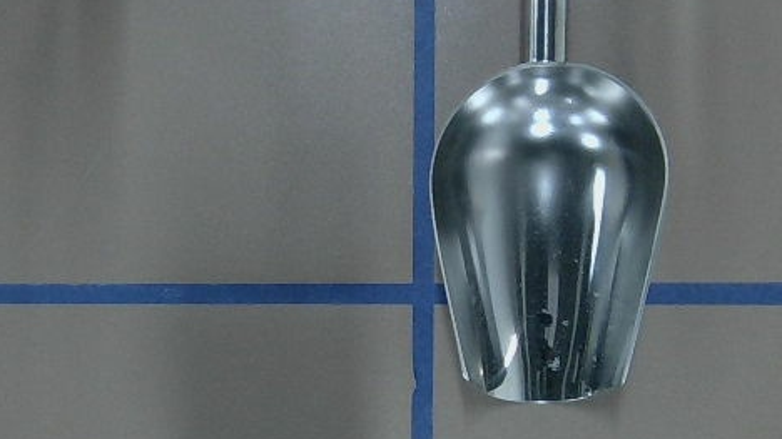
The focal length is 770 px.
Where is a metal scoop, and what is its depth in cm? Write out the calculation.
Pixel: (552, 166)
Endpoints: (441, 137), (660, 137)
Size in pixels = 660 - 441 = 219 px
Physical size ≈ 8.8 cm
Distance = focal length × physical size / size in pixels = 770 × 8.8 / 219 = 30.9 cm
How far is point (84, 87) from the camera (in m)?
0.38
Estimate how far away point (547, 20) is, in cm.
31.9
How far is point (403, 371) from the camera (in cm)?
36.1
